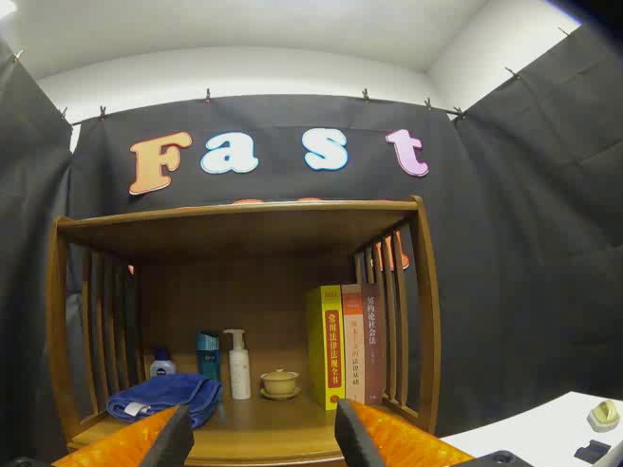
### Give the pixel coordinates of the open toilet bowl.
no open toilet bowl visible

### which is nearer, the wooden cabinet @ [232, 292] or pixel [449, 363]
the wooden cabinet @ [232, 292]

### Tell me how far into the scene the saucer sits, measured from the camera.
58.4 cm

